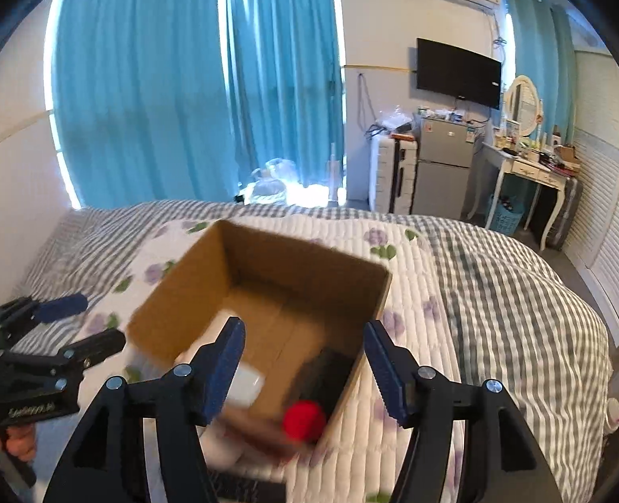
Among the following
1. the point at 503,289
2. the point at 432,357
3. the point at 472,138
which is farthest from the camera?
the point at 472,138

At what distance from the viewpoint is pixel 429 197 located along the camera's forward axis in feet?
5.091

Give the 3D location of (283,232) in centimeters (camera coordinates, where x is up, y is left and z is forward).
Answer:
(3.3, 4.6, 42.6)

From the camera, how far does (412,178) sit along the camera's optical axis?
1482 mm

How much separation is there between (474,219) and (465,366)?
1964 millimetres

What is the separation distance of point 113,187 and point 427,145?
1808 mm

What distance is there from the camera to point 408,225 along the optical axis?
44.3cm

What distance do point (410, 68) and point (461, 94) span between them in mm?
422

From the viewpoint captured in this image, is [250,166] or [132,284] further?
[250,166]

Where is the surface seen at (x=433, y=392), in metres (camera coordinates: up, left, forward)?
(-0.043, -0.039, 0.060)

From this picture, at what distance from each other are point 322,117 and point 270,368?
1.982 m

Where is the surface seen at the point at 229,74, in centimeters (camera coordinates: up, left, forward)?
(146.7, 65.0, 157.0)

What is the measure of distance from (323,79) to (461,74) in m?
1.081

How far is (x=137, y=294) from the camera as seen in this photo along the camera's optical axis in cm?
32.9

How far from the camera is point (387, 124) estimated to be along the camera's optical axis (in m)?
1.413

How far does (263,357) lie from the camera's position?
273 mm

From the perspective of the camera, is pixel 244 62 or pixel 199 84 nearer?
pixel 199 84

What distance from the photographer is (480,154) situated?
1.462 meters

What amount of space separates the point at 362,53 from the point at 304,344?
1.968 m

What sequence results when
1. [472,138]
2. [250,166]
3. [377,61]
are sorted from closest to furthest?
[472,138]
[377,61]
[250,166]

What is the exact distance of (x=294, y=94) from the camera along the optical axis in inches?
67.57

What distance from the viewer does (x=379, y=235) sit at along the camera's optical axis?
0.411 metres
